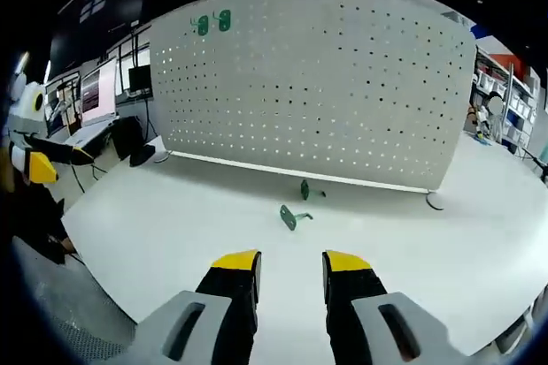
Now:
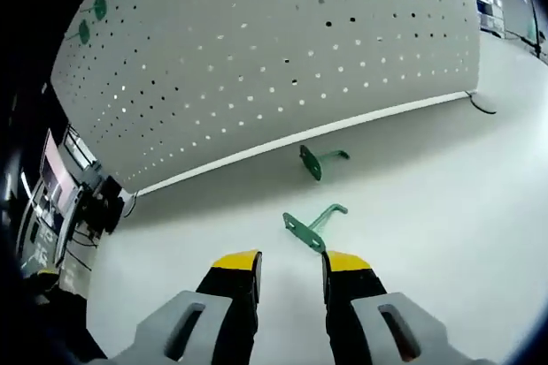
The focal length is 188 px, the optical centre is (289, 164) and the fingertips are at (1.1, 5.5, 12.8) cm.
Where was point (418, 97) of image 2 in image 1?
[389, 182]
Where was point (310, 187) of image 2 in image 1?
[297, 201]
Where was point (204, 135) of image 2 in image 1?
[241, 145]
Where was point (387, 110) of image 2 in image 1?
[365, 181]
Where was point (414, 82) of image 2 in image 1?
[385, 172]
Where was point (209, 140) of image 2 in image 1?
[242, 149]
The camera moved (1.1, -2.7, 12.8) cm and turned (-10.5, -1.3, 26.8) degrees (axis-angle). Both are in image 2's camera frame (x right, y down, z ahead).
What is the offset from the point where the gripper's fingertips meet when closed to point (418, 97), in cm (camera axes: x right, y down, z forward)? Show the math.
In image 1: (389, 182)
Lens distortion: too large to triangulate
Depth by eye ≈ 19.4 cm
Right of the camera ≈ 17.1 cm
Down from the camera ≈ -8.9 cm
Offset = (right, down, depth) - fingertips = (17.1, -8.9, 19.4) - (1.1, 5.5, 12.8) = (16.0, -14.4, 6.6) cm
Would the fingertips close on that exact spot? no
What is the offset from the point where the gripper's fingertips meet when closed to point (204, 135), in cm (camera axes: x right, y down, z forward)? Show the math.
In image 1: (241, 145)
Lens distortion: too large to triangulate
Depth by eye ≈ 22.5 cm
Right of the camera ≈ -11.0 cm
Down from the camera ≈ -3.8 cm
Offset = (right, down, depth) - fingertips = (-11.0, -3.8, 22.5) - (1.1, 5.5, 12.8) = (-12.1, -9.3, 9.7) cm
Would the fingertips close on that exact spot? no
